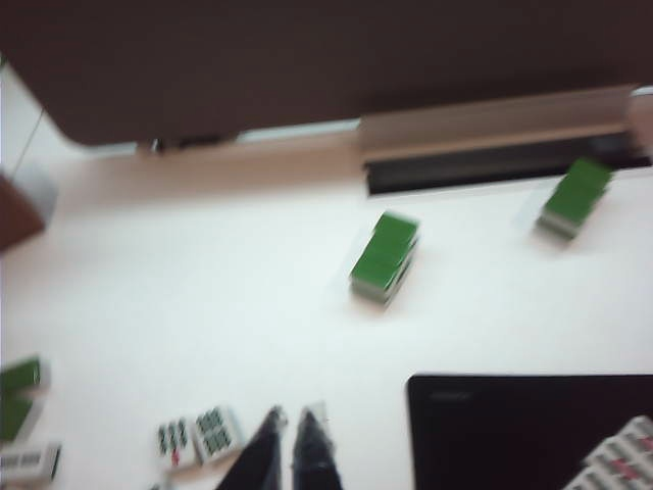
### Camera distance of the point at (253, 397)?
Its depth is about 46.8 centimeters.

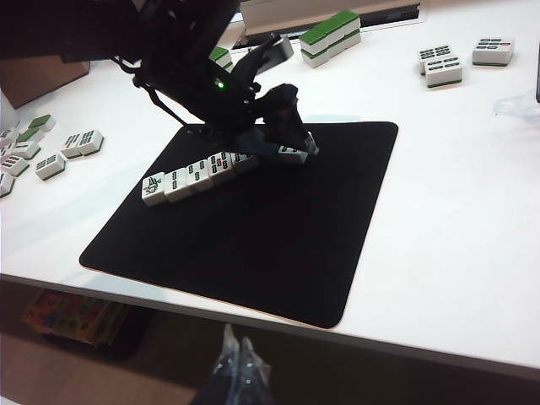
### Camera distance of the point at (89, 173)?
Its depth is about 66.4 centimeters.

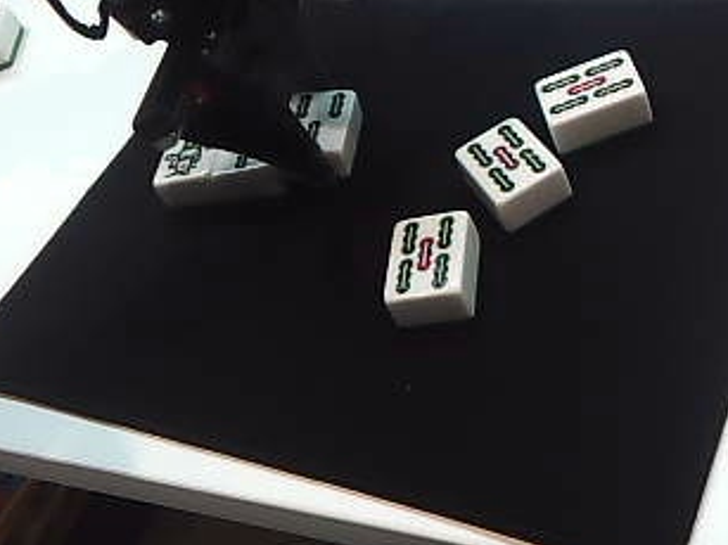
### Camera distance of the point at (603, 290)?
Its depth is about 41.8 centimeters.

